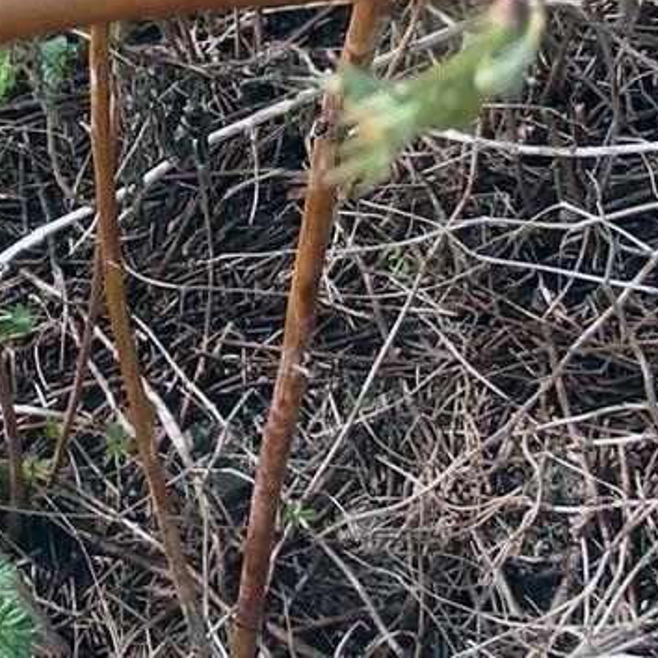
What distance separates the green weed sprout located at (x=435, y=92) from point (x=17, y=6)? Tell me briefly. That's roughly 3.6 centimetres.
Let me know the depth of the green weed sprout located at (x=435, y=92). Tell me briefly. It's 19.7 centimetres away.
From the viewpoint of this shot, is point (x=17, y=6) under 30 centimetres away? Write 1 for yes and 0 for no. 1
